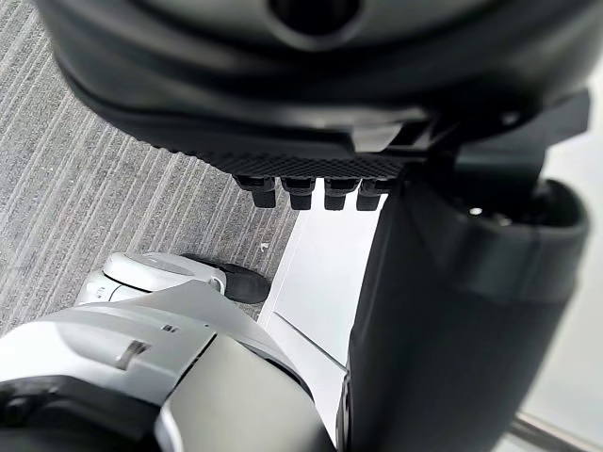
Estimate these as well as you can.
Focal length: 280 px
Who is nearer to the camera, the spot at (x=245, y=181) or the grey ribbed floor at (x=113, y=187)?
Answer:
The spot at (x=245, y=181) is closer.
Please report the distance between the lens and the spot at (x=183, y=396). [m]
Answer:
That's 0.054 m.
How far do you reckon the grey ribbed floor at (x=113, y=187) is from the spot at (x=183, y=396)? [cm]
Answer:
That's roughly 62.2 cm.
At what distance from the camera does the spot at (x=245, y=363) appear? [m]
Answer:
It's roughly 0.077 m from the lens.
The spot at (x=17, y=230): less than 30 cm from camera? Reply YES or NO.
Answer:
NO
